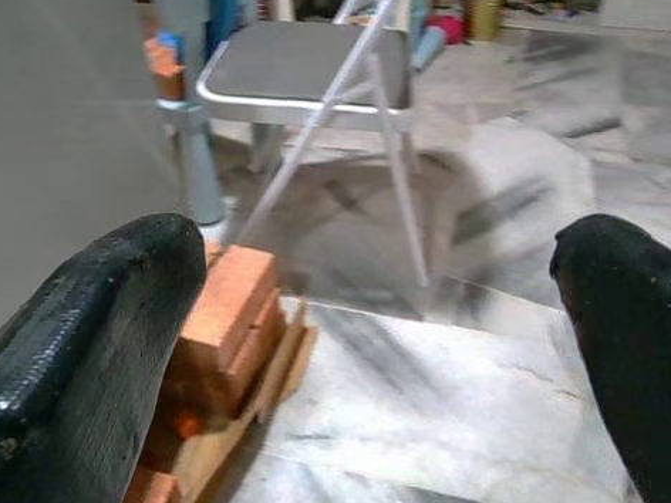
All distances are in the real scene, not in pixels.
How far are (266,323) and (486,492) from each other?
43.7cm

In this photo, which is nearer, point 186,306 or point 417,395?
point 186,306

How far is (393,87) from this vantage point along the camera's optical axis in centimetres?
98.5

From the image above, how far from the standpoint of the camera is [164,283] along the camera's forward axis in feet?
0.28

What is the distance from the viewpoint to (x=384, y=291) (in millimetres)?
1205

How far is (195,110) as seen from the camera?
1.18m

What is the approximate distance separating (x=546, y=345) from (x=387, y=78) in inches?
22.54

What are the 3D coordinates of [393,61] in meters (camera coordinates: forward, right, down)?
(1.087, 0.109, -0.363)

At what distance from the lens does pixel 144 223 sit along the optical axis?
0.296ft

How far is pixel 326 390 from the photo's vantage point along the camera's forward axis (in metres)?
1.04

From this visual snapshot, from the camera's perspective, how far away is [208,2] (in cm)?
112.1

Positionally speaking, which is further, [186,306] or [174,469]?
[174,469]

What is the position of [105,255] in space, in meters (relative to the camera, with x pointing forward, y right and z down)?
(0.074, -0.029, 0.000)

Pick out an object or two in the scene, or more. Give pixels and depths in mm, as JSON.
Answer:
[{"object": "bricks", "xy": [226, 307], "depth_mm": 911}]

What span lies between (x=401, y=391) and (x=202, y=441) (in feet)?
1.13

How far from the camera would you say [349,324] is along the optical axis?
114.4 cm

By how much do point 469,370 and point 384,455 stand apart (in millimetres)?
226
